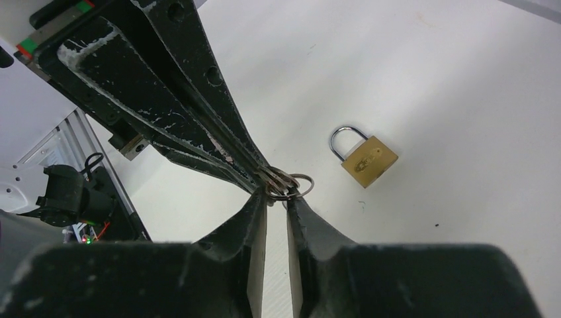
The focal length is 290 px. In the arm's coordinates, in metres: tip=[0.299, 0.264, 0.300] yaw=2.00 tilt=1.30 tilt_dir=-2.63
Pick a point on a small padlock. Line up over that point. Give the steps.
Small padlock: at (372, 158)
Going straight down, the gripper lands at: (339, 247)
Gap right in the image: about 0.061 m
Gap up in the image: about 0.124 m
Image right, in the arm's axes = (cos(yaw), sin(yaw)) = (cos(2.00), sin(2.00)) = (-0.416, 0.909)
Image up, in the arm's axes = (-sin(yaw), cos(yaw)) = (-0.909, -0.416)
Move = gap right * image right + gap up * image up = 0.061 * (-0.416, 0.909) + 0.124 * (-0.909, -0.416) = (-0.138, 0.004) m
Target = tip + move = (0.299, 0.264) + (-0.138, 0.004) = (0.161, 0.268) m
Distance to move = sqrt((-0.138)^2 + 0.004^2) = 0.138 m
Lined up before the move (within 0.02 m)? 0.138 >= 0.02, so no
